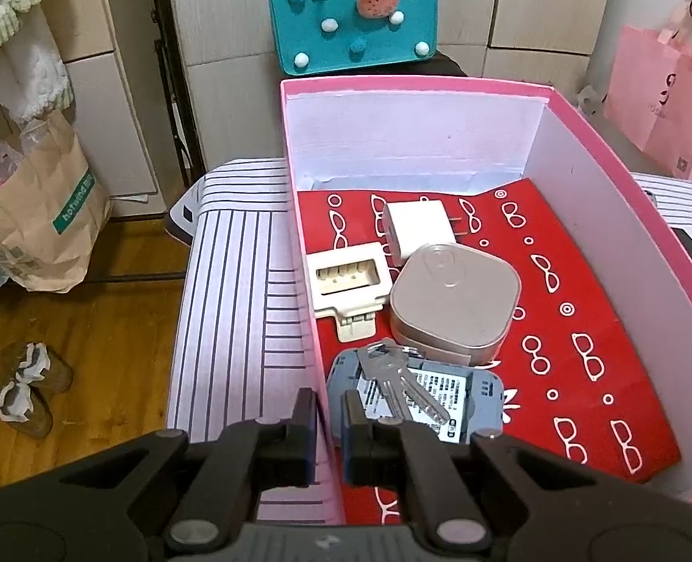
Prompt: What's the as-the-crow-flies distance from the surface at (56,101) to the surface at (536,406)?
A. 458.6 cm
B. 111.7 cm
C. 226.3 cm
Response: B

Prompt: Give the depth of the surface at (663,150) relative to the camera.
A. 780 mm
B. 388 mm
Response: A

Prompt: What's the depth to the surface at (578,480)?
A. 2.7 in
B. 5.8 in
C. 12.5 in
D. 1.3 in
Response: A

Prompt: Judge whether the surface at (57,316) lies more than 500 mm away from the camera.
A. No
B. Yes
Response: B

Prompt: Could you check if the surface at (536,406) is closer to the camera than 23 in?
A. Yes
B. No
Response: A

